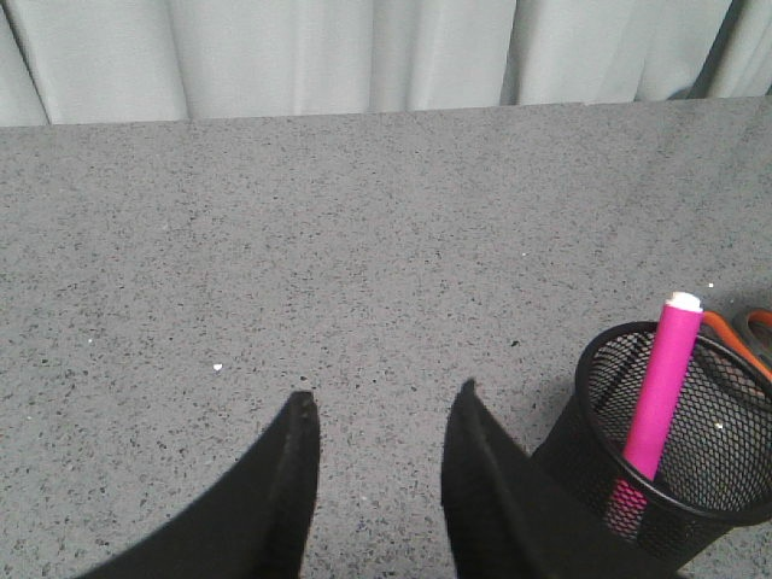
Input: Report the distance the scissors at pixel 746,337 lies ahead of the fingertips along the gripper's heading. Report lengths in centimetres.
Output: 24.5
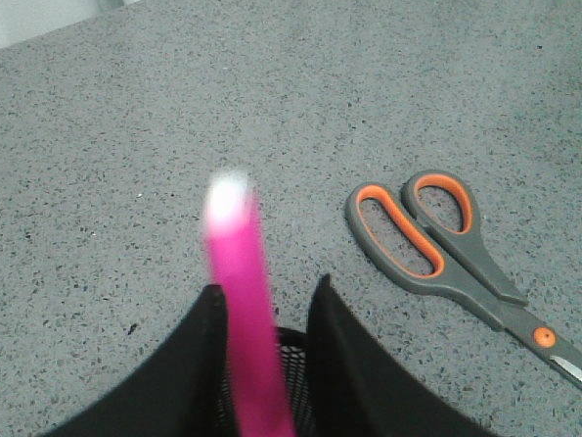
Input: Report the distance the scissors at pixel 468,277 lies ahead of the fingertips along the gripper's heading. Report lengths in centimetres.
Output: 12.4
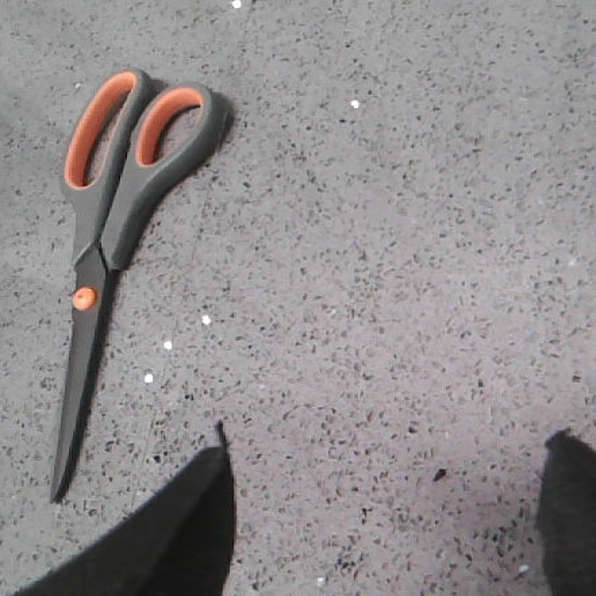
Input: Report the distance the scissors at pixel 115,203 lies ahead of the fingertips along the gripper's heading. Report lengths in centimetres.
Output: 19.5
